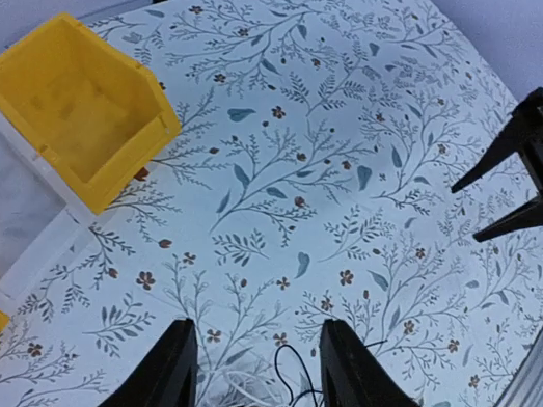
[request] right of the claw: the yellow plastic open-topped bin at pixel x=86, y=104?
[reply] No
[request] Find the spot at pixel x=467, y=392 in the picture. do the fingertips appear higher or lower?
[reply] Higher
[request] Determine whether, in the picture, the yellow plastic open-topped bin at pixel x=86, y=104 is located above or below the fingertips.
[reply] Above
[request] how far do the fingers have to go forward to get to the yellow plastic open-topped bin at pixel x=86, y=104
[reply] Around 11.1 in
